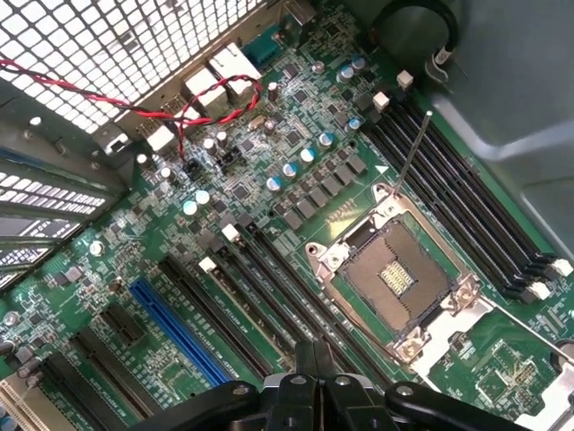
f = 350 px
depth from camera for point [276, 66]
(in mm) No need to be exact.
Depth: 219 mm.
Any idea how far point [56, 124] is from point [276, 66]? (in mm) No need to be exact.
~129 mm
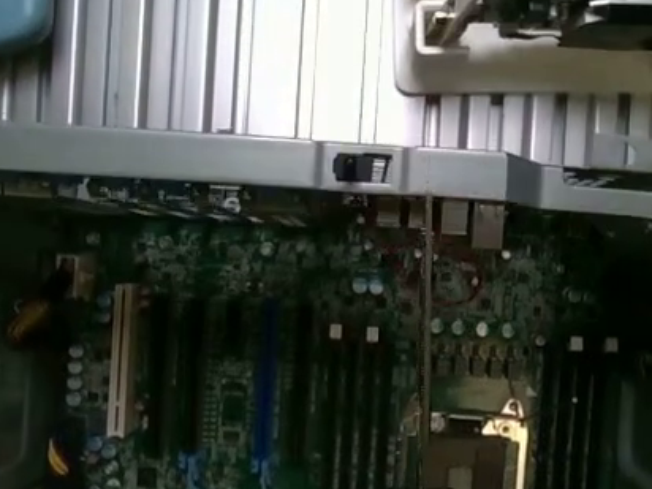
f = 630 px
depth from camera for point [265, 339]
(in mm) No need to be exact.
Depth: 366 mm.
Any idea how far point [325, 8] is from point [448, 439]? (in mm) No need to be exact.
~272 mm
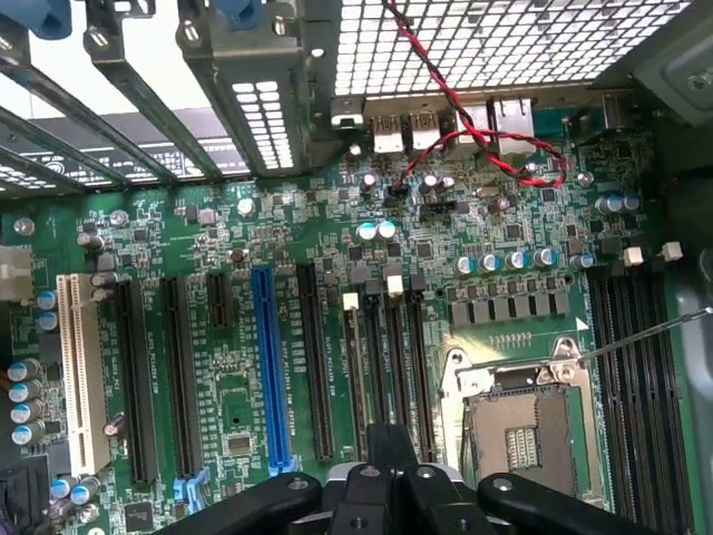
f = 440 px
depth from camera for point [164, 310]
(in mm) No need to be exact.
Depth: 196 mm.
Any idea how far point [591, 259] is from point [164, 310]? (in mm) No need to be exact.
~203 mm
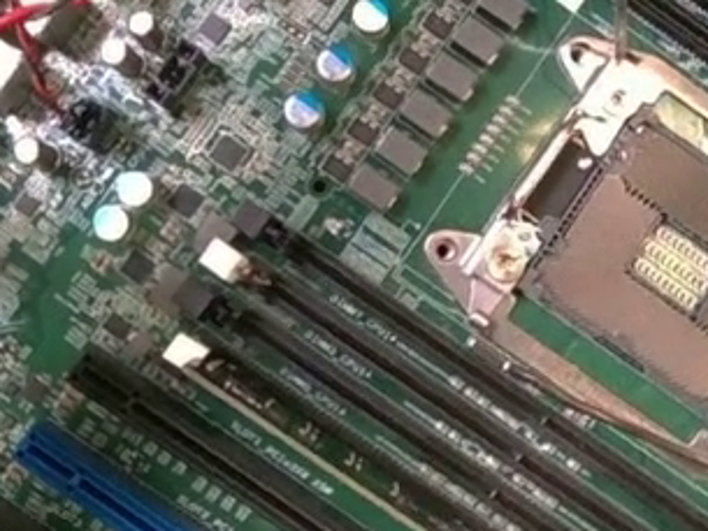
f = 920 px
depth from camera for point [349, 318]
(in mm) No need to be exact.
Depth: 214 mm.
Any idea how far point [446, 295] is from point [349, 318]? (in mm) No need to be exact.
~23 mm
